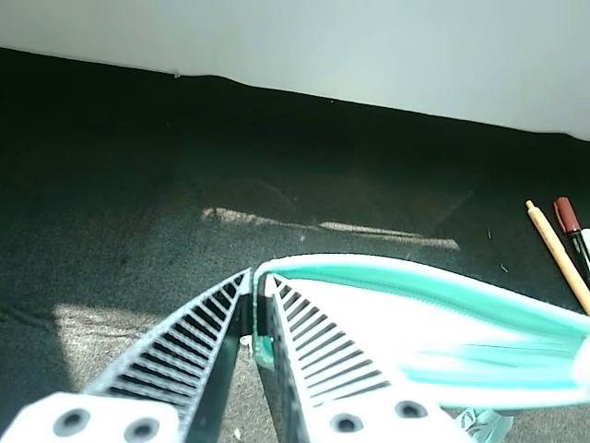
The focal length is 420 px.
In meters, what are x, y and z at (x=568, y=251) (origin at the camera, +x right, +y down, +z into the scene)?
(0.269, 0.028, 0.412)

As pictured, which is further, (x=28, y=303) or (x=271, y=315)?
(x=28, y=303)

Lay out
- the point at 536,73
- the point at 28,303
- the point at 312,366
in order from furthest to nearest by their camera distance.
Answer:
the point at 536,73, the point at 28,303, the point at 312,366

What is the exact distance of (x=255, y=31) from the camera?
1.493ft

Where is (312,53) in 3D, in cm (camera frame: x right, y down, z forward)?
(1.9, -19.1, 47.0)

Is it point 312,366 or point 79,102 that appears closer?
point 312,366

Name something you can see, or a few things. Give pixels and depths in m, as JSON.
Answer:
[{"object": "pouch", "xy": [415, 323], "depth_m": 0.154}, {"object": "pale wall", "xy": [369, 47], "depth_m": 0.456}]

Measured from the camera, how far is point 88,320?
329 millimetres

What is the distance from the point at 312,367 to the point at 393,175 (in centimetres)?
37.9

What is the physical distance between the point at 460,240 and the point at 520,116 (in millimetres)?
202

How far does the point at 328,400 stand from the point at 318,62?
0.452m

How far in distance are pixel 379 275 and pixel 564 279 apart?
1.081 feet

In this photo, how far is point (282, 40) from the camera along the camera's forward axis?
45.9cm

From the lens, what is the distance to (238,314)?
124 millimetres

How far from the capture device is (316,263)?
0.519ft

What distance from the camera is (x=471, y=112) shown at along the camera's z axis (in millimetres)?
509

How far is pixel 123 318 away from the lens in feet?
1.086

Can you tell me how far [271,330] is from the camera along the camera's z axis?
125mm
